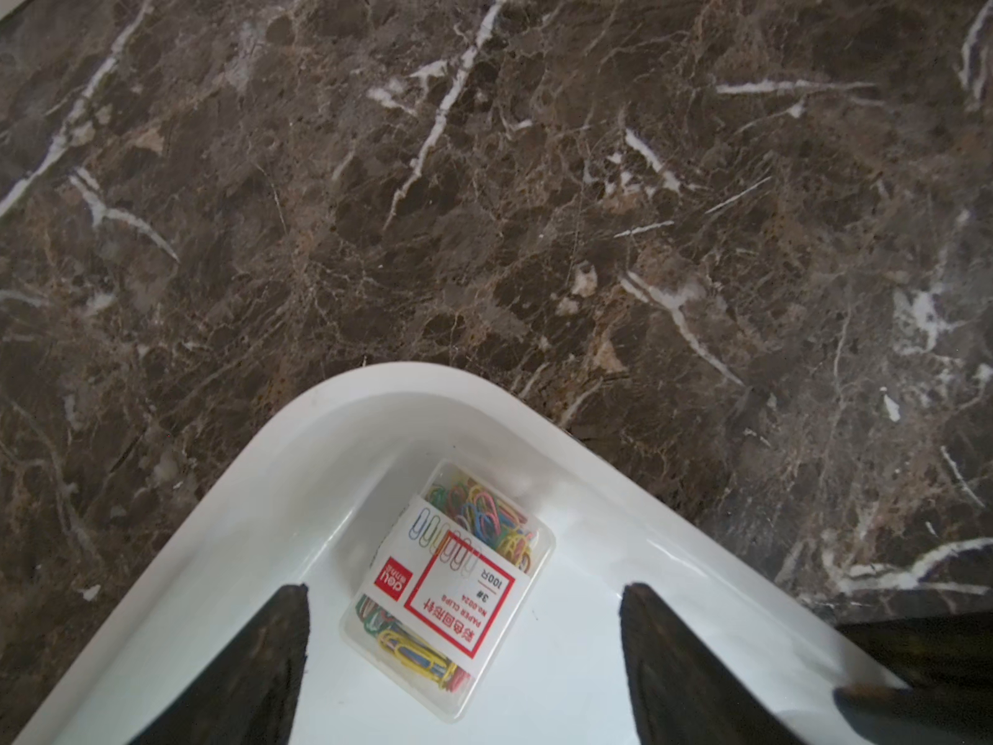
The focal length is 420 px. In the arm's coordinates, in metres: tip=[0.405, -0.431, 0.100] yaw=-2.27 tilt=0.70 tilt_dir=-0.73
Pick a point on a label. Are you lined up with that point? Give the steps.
Label: at (440, 580)
Where the gripper would land, going straight down: (460, 561)
Error right in the picture ~ -0.007 m
Error up in the picture ~ -0.006 m
Picture right, in the arm's axes = (cos(yaw), sin(yaw)) = (cos(-2.27), sin(-2.27)) = (-0.644, -0.765)
Picture up, in the arm's axes = (-sin(yaw), cos(yaw)) = (0.765, -0.644)
Move = error right * picture right + error up * picture up = -0.007 * (-0.644, -0.765) + (-0.006) * (0.765, -0.644) = (0.000, 0.009) m
Goal = tip + move = (0.405, -0.431) + (0.000, 0.009) = (0.405, -0.422) m
Length of the move = sqrt(0.000**2 + 0.009**2) = 0.009 m
Lined up (within 0.02 m)? 0.009 < 0.02, so yes
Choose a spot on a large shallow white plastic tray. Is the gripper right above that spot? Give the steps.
Large shallow white plastic tray: at (201, 591)
Where the gripper would land, going straight down: (460, 561)
Error right in the picture ~ -0.077 m
Error up in the picture ~ -0.003 m
Picture right, in the arm's axes = (cos(yaw), sin(yaw)) = (cos(-2.27), sin(-2.27)) = (-0.644, -0.765)
Picture up, in the arm's axes = (-sin(yaw), cos(yaw)) = (0.765, -0.644)
Move = error right * picture right + error up * picture up = -0.077 * (-0.644, -0.765) + (-0.003) * (0.765, -0.644) = (0.047, 0.061) m
Goal = tip + move = (0.405, -0.431) + (0.047, 0.061) = (0.452, -0.370) m
Length of the move = sqrt(0.047**2 + 0.061**2) = 0.077 m
Lined up (within 0.02 m)? 0.077 >= 0.02, so no
